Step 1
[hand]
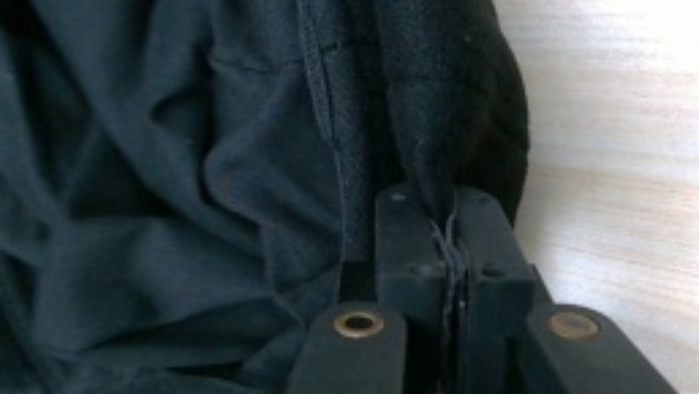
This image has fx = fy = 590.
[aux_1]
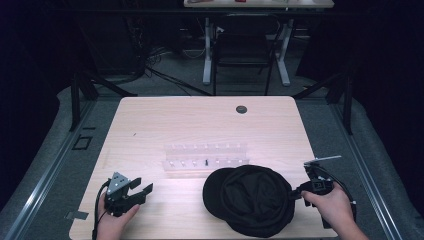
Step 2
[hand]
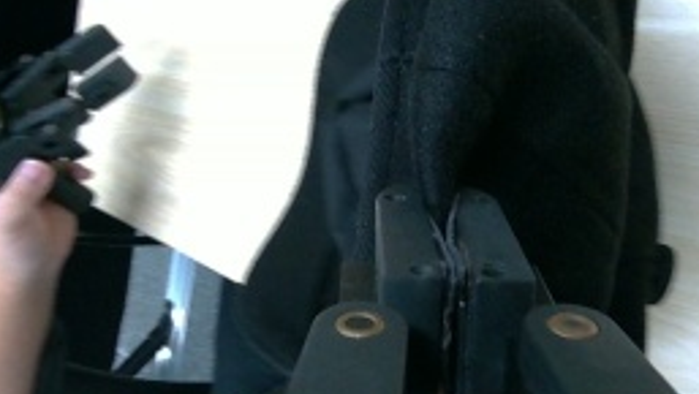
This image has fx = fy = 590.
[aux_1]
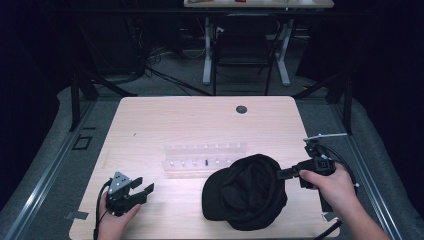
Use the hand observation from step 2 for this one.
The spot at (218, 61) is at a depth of 45.9 centimetres.
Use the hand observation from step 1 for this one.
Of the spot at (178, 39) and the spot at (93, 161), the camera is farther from the spot at (93, 161).
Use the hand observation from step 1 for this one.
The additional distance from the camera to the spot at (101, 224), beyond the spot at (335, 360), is 9.8 centimetres.
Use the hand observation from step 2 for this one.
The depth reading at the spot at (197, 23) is 48.0 centimetres.
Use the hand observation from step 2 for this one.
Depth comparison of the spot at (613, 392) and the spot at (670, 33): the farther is the spot at (670, 33).
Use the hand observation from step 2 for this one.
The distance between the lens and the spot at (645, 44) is 24.4 centimetres.
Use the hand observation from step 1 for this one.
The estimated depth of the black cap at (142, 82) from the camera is 15.8 centimetres.
